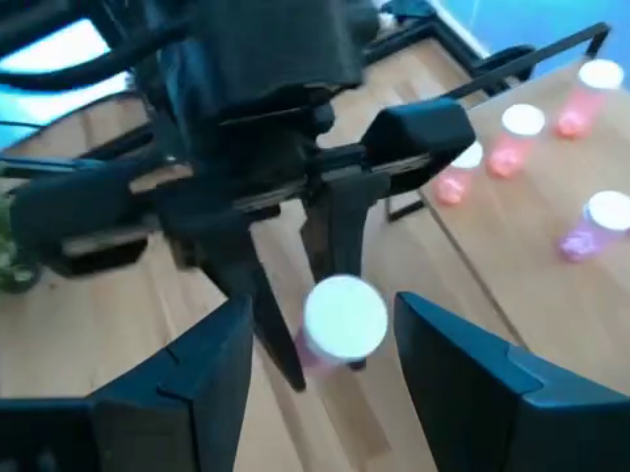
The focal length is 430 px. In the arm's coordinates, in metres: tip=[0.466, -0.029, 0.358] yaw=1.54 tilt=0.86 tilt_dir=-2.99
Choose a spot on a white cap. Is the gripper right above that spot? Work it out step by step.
White cap: at (344, 323)
Spot straight below the gripper: (340, 330)
Error right in the picture ≈ 0.001 m
Error up in the picture ≈ 0.002 m
Picture right, in the arm's axes = (cos(yaw), sin(yaw)) = (cos(1.54), sin(1.54)) = (0.031, 1.000)
Picture up, in the arm's axes = (-sin(yaw), cos(yaw)) = (-1.000, 0.031)
Move = error right * picture right + error up * picture up = 0.001 * (0.031, 1.000) + 0.002 * (-1.000, 0.031) = (-0.002, 0.001) m
New position = tip + move = (0.466, -0.029) + (-0.002, 0.001) = (0.464, -0.028) m
Length of the move = sqrt((-0.002)^2 + 0.001^2) = 0.002 m
Lined up (within 0.02 m)? 0.002 < 0.02, so yes
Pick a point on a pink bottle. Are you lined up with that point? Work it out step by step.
Pink bottle: at (601, 72)
Spot straight below the gripper: (340, 330)
Error right in the picture ≈ 0.184 m
Error up in the picture ≈ 0.211 m
Picture right, in the arm's axes = (cos(yaw), sin(yaw)) = (cos(1.54), sin(1.54)) = (0.031, 1.000)
Picture up, in the arm's axes = (-sin(yaw), cos(yaw)) = (-1.000, 0.031)
Move = error right * picture right + error up * picture up = 0.184 * (0.031, 1.000) + 0.211 * (-1.000, 0.031) = (-0.205, 0.191) m
New position = tip + move = (0.466, -0.029) + (-0.205, 0.191) = (0.261, 0.162) m
Length of the move = sqrt((-0.205)^2 + 0.191^2) = 0.280 m
Lined up (within 0.02 m)? 0.280 >= 0.02, so no
